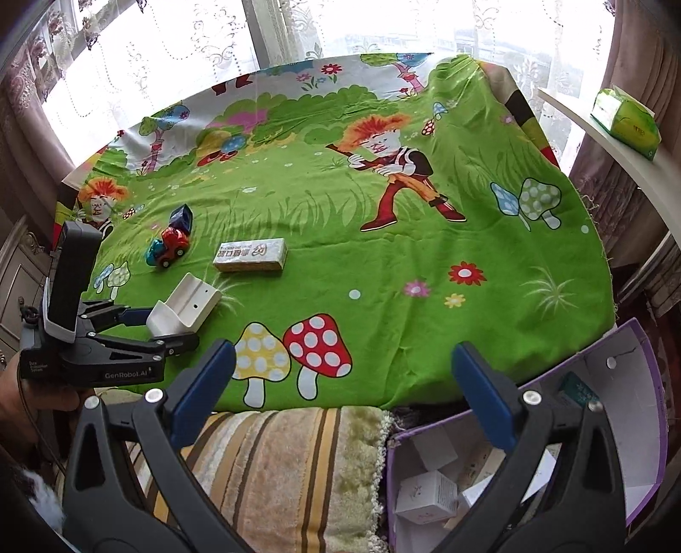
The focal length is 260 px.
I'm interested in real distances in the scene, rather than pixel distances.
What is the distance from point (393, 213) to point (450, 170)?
103 mm

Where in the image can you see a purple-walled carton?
(617,383)

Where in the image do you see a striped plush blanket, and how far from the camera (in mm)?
[277, 468], 108 mm

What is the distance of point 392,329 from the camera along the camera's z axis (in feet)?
0.676

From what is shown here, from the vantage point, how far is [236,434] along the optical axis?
0.128 m

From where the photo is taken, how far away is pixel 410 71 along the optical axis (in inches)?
16.96

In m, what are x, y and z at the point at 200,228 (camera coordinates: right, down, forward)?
(-0.202, -0.051, 0.327)

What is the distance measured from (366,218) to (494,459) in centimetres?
28.6

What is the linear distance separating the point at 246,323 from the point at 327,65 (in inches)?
21.51

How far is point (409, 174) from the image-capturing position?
1.085 feet

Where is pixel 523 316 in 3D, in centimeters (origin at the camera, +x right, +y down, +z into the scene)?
(15.7, 4.6, 18.9)

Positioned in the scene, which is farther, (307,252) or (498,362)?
(307,252)

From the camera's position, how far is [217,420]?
0.478 feet

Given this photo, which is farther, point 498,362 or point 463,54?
point 463,54

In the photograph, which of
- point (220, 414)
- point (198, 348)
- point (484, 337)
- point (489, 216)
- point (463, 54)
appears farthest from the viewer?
point (463, 54)

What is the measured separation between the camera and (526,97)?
43.6 cm

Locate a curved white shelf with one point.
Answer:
(640,166)

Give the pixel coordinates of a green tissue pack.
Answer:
[626, 123]

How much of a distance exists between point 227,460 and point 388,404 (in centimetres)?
11.8

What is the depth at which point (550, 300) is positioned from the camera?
181 millimetres

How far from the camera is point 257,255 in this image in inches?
10.01

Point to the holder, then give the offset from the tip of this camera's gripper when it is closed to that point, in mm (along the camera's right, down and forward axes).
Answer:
[187,309], offset (-160, 9, 100)
